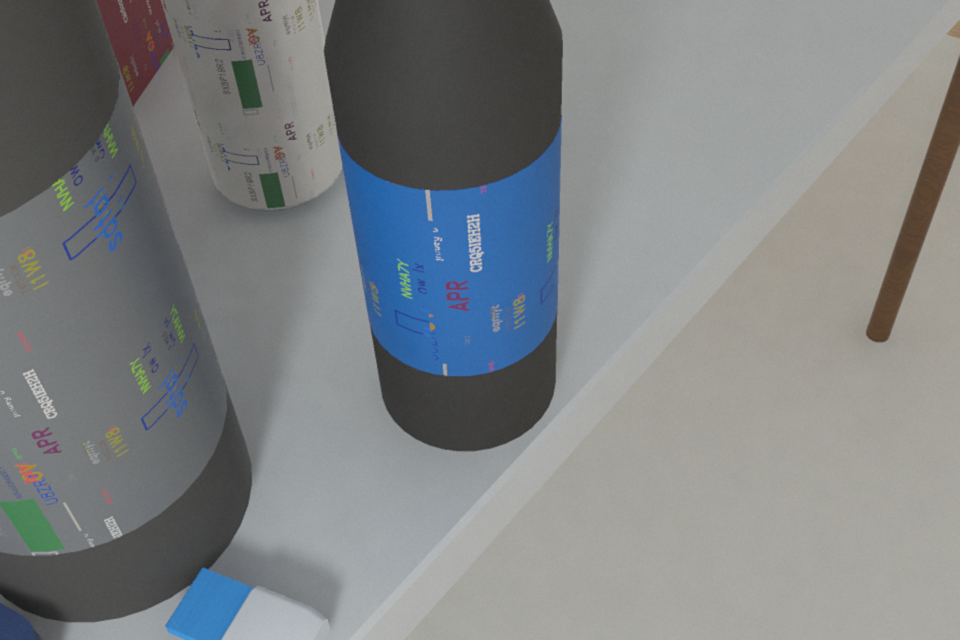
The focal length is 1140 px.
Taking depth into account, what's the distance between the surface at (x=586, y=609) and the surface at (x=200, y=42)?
89.4 centimeters

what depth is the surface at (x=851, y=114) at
48.5 centimeters

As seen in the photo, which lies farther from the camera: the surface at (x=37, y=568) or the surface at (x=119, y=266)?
the surface at (x=37, y=568)

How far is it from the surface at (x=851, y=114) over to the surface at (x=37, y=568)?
36.3 centimeters

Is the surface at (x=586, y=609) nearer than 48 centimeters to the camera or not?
no

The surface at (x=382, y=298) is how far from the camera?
32.8 centimeters

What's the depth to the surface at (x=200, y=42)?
38.7 centimeters

